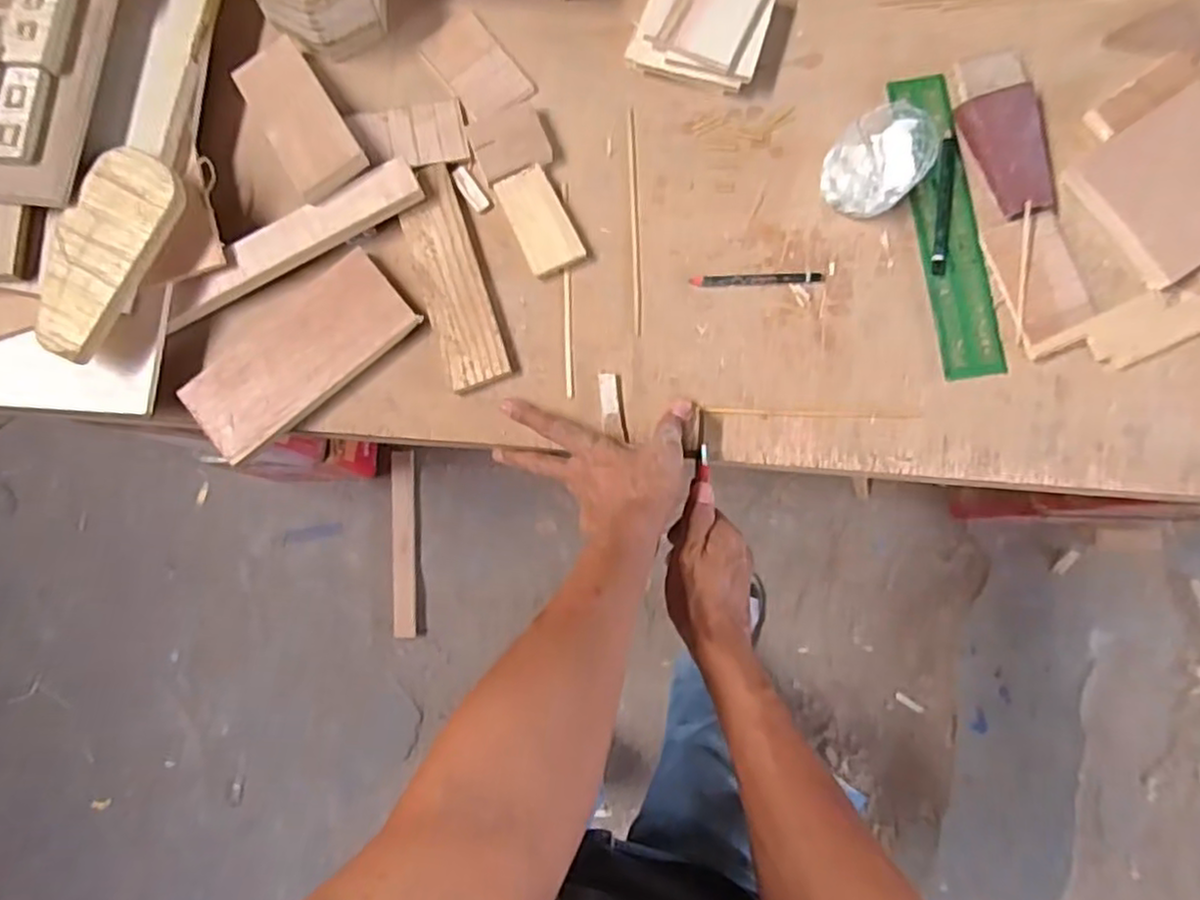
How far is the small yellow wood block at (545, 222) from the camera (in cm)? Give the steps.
Edges: (514, 174), (563, 270)
Real size across the line of sight ≈ 8.7 cm
Size in the image = √((563 - 514)² + (270 - 174)²) = 108 px
Focal length ≈ 700 px
Distance = focal length × real size / size in the image = 700 × 8.7 / 108 = 56.4 cm
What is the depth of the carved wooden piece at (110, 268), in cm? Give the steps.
Edges: (154, 156), (48, 351)
Real size across the line of sight ≈ 17.6 cm
Size in the image = √((154 - 48)² + (351 - 156)²) = 222 px
Distance = focal length × real size / size in the image = 700 × 17.6 / 222 = 55.5 cm
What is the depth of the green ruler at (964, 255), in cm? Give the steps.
Edges: (916, 77), (977, 377)
Real size across the line of sight ≈ 24.6 cm
Size in the image = √((977 - 916)² + (377 - 77)²) = 306 px
Distance = focal length × real size / size in the image = 700 × 24.6 / 306 = 56.3 cm
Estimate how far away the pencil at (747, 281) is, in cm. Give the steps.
Edges: (689, 282), (824, 277)
Real size across the line of sight ≈ 11.0 cm
Size in the image = √((824 - 689)² + (282 - 277)²) = 135 px
Distance = focal length × real size / size in the image = 700 × 11.0 / 135 = 57.0 cm
